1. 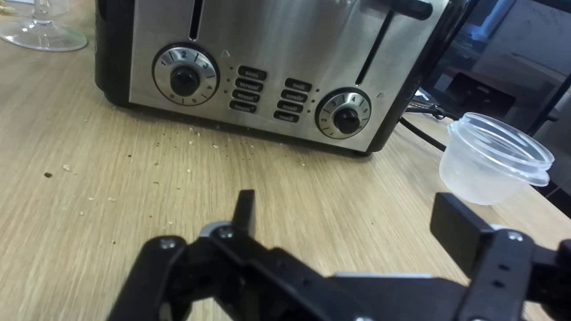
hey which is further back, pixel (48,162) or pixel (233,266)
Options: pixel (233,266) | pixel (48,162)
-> pixel (48,162)
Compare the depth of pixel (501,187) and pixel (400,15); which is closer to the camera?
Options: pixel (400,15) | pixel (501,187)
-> pixel (400,15)
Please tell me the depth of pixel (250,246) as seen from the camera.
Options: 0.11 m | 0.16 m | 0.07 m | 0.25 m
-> 0.11 m
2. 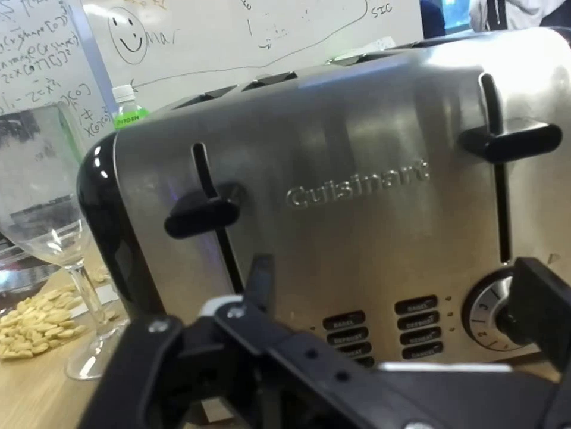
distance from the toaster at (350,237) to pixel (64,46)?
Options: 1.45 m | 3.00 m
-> 1.45 m
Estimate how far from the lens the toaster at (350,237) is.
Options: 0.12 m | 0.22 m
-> 0.22 m
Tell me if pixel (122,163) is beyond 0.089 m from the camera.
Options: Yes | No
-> Yes
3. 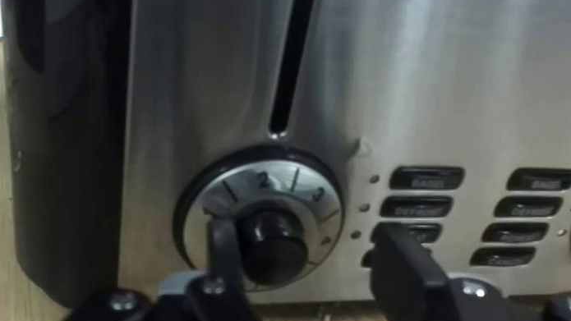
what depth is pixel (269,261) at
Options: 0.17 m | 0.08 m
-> 0.17 m
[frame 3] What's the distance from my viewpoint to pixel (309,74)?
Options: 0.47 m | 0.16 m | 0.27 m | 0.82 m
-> 0.16 m
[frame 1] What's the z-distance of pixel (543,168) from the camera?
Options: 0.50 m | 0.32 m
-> 0.32 m
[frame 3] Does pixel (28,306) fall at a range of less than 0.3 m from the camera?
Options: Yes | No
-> Yes
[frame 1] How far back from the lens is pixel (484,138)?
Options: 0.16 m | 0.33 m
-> 0.33 m
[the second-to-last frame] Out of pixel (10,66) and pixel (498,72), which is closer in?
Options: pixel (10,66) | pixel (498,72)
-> pixel (498,72)
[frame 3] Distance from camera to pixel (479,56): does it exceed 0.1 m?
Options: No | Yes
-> Yes
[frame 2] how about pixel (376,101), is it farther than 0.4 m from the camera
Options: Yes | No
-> No
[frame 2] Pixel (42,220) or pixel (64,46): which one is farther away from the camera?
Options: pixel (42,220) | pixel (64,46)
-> pixel (64,46)
